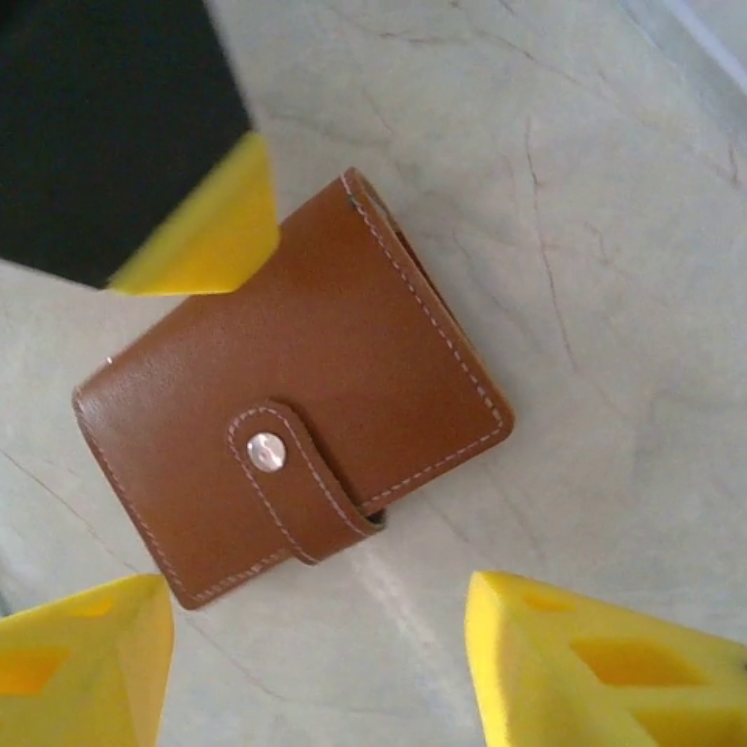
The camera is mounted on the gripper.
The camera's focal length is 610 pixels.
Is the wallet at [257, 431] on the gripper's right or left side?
Left
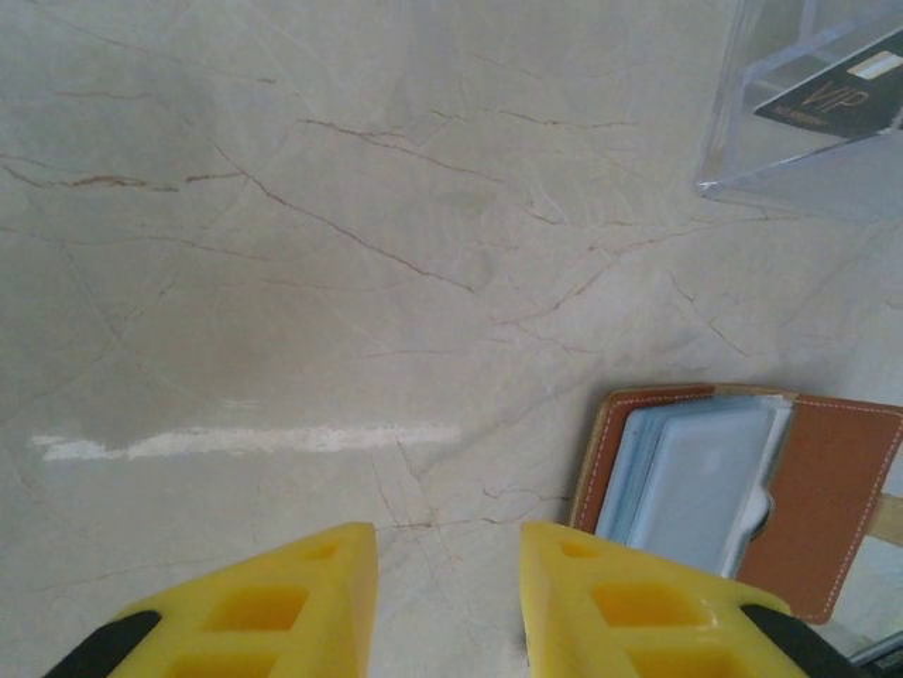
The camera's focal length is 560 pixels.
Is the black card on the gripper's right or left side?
Right
